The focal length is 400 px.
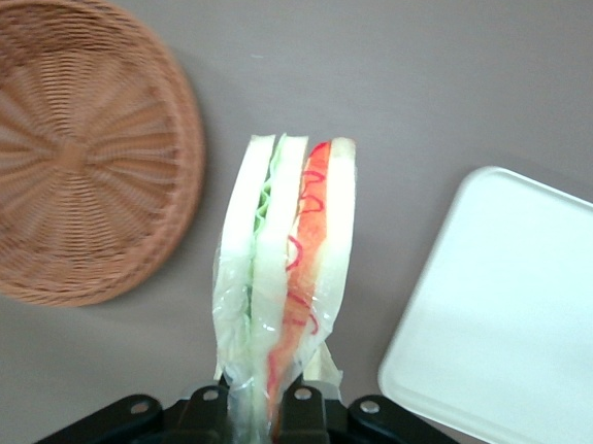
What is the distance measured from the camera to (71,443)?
0.093 meters

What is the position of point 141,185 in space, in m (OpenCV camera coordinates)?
(-0.157, -0.036, 0.409)

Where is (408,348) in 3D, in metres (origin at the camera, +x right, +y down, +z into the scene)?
(0.117, 0.133, 0.412)

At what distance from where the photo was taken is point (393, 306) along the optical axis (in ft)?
1.353

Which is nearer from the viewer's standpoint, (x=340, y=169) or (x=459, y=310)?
(x=340, y=169)

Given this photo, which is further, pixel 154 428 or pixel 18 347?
pixel 18 347

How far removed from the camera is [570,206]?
15.40 inches

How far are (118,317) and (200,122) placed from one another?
230mm

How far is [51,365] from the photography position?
44.5 centimetres

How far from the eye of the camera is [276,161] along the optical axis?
0.139 metres

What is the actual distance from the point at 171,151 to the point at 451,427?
407 mm

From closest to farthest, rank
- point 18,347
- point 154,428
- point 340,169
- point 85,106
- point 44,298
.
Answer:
point 154,428 → point 340,169 → point 44,298 → point 85,106 → point 18,347

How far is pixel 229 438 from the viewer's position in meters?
0.113

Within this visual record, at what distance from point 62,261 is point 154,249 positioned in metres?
0.127

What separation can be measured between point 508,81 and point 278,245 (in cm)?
37.2

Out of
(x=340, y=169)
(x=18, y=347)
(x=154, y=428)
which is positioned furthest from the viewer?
(x=18, y=347)

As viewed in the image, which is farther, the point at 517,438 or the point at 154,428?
the point at 517,438

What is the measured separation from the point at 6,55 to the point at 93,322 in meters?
0.286

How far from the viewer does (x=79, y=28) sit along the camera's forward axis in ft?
1.260

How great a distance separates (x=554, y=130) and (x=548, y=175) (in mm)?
44

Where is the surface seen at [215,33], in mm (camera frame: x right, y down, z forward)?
(-82, -190, 407)

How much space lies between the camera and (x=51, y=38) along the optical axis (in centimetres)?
39.7

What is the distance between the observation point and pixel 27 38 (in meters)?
0.394
